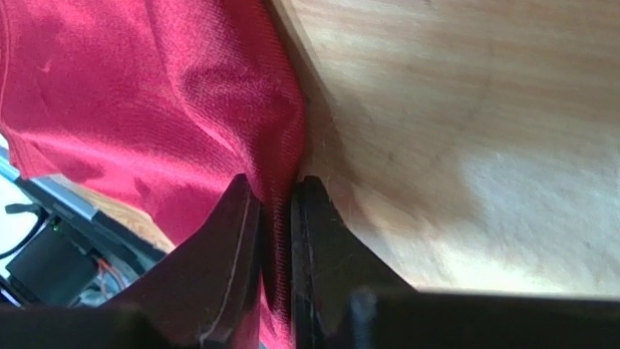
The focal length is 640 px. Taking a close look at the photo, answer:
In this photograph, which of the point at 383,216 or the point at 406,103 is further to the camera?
the point at 383,216

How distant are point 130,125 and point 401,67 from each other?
0.100 m

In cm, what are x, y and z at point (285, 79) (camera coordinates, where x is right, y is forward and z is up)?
(-0.5, 12.1, 1.8)

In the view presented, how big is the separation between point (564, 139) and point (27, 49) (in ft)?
0.526

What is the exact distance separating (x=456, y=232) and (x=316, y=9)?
0.190 ft

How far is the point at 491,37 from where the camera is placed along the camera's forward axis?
8.5 cm

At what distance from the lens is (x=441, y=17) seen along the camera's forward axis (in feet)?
0.288

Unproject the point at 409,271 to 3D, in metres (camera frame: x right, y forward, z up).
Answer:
(0.025, 0.168, -0.024)

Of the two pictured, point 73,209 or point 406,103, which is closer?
point 406,103

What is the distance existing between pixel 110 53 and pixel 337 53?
78 millimetres

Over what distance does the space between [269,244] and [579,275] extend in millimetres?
56

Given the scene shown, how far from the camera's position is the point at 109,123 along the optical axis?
185 mm

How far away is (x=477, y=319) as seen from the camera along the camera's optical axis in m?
0.035

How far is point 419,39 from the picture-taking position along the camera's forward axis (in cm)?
9.4

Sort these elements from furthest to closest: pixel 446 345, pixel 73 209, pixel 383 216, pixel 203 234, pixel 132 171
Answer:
pixel 73 209
pixel 132 171
pixel 383 216
pixel 203 234
pixel 446 345

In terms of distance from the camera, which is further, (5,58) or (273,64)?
(5,58)

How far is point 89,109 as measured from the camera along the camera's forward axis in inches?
7.42

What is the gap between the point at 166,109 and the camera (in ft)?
0.541

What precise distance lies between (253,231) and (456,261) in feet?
0.197

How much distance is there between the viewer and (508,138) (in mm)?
100

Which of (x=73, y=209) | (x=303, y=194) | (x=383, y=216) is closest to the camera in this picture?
(x=303, y=194)

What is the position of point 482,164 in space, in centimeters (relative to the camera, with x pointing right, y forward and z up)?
(2.9, 10.9, 0.2)

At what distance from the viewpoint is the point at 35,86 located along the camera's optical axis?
0.201 metres
